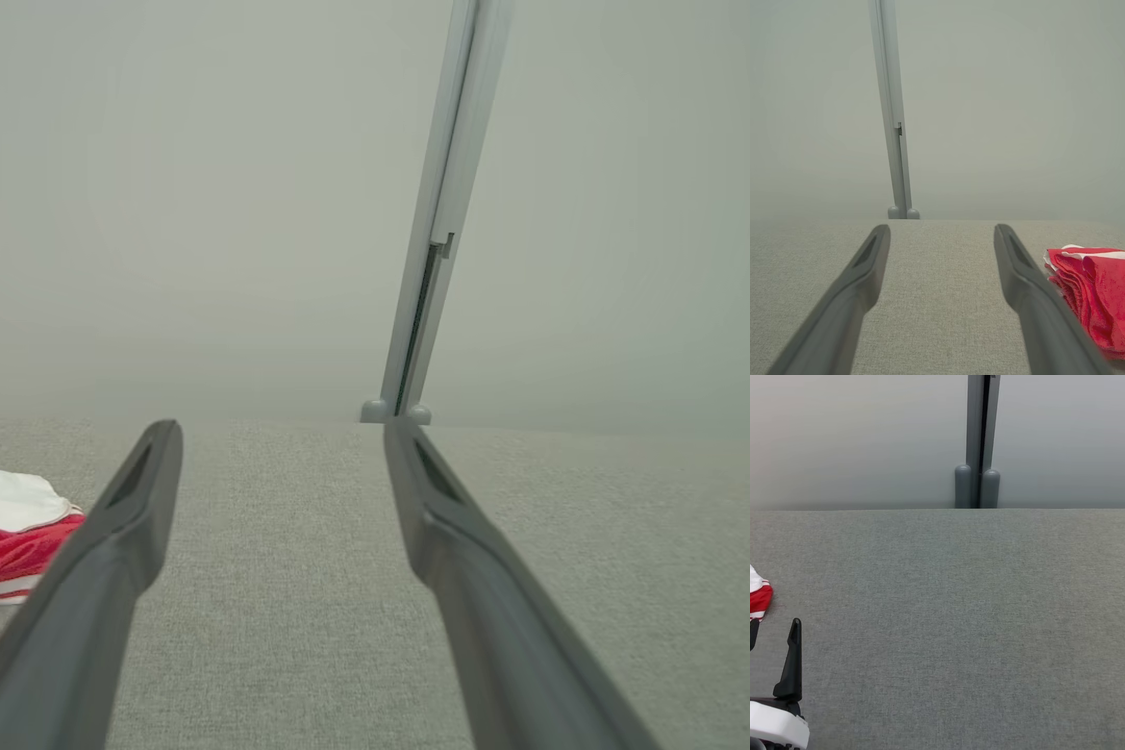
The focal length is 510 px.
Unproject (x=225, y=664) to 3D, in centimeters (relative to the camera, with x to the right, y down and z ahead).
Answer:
(-7.0, 13.8, 22.8)

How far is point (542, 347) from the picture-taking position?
83.4 centimetres

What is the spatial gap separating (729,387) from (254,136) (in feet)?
2.791

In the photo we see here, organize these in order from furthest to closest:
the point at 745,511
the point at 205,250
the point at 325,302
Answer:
1. the point at 325,302
2. the point at 205,250
3. the point at 745,511

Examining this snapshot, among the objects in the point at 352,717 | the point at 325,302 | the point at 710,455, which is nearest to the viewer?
the point at 352,717

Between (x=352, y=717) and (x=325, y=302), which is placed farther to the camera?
(x=325, y=302)

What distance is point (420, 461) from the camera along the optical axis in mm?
97

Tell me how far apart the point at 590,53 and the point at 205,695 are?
0.779m

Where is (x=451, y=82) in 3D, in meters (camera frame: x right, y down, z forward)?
(0.092, -0.361, 0.666)

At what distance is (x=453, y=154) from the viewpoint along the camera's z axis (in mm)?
697

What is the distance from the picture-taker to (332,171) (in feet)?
2.225

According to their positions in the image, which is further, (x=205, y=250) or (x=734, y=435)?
(x=734, y=435)

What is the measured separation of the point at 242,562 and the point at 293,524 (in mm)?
48

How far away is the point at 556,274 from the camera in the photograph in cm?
78.7

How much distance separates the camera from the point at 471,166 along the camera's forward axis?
702mm

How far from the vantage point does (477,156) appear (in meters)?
0.698

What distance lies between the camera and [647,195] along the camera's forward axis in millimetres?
763

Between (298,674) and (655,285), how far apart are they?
788mm

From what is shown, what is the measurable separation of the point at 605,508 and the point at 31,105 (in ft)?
2.428

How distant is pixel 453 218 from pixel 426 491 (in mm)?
688

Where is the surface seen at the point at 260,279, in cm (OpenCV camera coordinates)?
(-16.1, -13.6, 71.6)

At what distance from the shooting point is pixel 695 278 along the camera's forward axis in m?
0.830

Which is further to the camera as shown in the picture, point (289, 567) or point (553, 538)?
point (553, 538)
